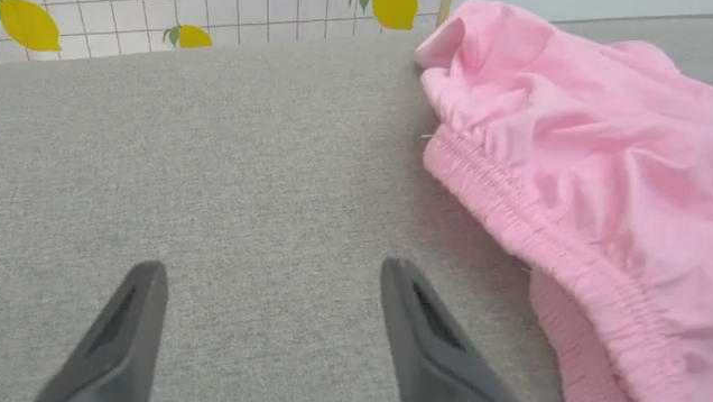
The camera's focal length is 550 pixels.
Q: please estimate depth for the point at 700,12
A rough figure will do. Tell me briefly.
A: Maybe 1358 mm.
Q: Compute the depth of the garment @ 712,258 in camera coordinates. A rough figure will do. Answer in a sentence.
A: That's 205 mm.
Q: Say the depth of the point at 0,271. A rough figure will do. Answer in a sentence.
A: The point at 0,271 sits about 206 mm away.
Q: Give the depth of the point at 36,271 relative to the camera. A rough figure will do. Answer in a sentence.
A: It's roughly 208 mm from the lens.
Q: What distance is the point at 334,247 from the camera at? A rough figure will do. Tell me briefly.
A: 236 mm or so.
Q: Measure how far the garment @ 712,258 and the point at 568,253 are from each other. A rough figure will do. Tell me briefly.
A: Best guess: 47 mm.
